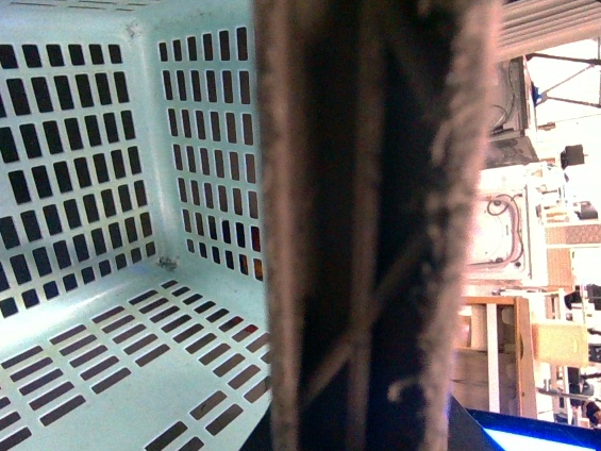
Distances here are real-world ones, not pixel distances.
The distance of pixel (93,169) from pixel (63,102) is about 0.049 m.
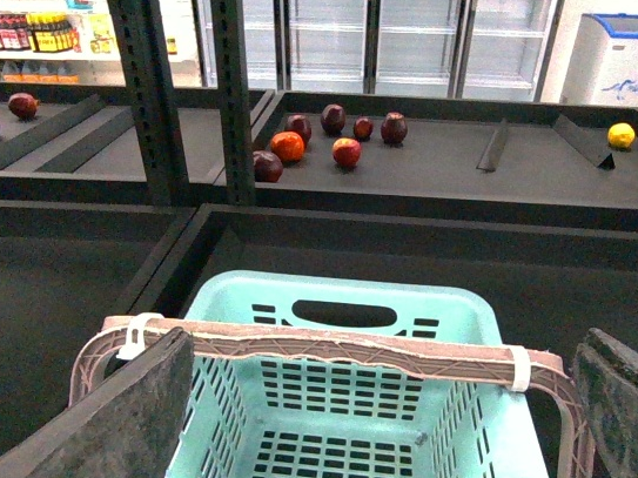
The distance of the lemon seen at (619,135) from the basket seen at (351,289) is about 1.242 m.
